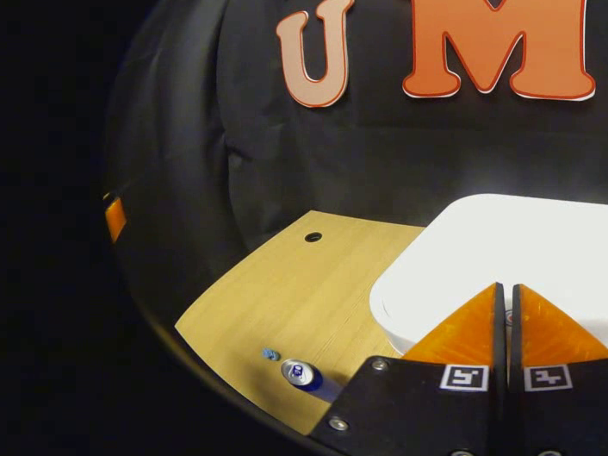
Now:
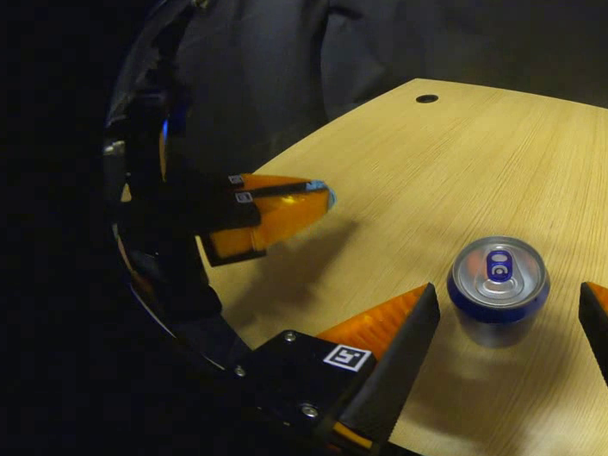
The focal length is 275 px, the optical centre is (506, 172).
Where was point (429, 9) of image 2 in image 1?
[301, 152]
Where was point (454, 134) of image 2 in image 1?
[322, 276]
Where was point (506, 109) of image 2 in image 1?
[366, 246]
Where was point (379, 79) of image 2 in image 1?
[279, 214]
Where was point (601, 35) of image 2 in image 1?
[428, 170]
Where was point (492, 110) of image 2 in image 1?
[354, 248]
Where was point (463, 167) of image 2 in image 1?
[324, 307]
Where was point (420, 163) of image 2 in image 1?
[299, 302]
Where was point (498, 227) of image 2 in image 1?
[339, 352]
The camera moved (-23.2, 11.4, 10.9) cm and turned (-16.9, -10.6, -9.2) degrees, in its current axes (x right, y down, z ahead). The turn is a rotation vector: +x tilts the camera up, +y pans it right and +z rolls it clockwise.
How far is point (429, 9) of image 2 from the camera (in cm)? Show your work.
In image 1: (301, 152)
Lens distortion: too large to triangulate
Estimated depth: about 52.3 cm
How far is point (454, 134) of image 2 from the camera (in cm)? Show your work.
In image 1: (322, 276)
Lens distortion: too large to triangulate
Estimated depth: about 45.2 cm
